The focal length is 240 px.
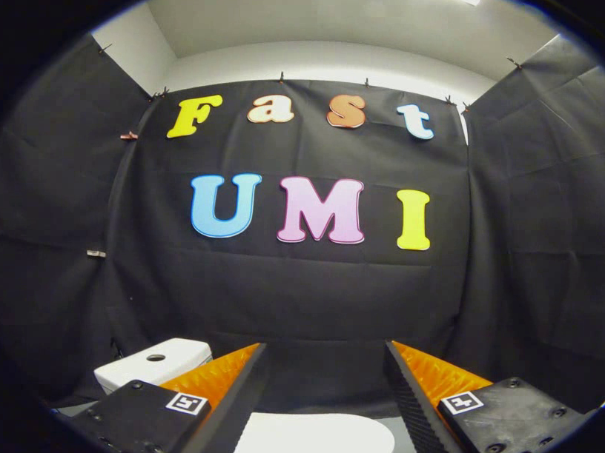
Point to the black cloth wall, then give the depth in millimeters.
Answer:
[308,303], 907 millimeters

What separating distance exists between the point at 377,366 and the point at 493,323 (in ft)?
1.834

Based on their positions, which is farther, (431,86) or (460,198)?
(431,86)

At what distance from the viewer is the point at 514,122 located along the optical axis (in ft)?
2.264

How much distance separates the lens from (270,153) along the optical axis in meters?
1.061

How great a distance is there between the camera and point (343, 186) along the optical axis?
3.344 feet

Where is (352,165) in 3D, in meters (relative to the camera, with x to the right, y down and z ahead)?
(0.217, -0.318, 1.043)

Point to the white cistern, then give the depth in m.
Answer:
(154, 362), 0.393 m

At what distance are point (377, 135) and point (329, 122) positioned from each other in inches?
9.58

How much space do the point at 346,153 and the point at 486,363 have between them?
4.162 feet

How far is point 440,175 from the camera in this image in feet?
3.372

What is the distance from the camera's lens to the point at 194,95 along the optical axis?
1168 mm

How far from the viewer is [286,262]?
94.4 centimetres

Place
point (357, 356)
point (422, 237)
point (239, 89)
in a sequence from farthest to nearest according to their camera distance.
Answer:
point (239, 89) → point (422, 237) → point (357, 356)

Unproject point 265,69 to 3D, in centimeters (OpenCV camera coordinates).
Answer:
(-27.0, -116.0, 123.4)

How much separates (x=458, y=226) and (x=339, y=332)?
77.2cm

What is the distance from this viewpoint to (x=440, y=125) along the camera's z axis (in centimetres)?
109.2

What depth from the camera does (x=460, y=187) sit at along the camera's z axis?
100.7 centimetres

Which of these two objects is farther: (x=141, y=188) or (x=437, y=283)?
(x=141, y=188)
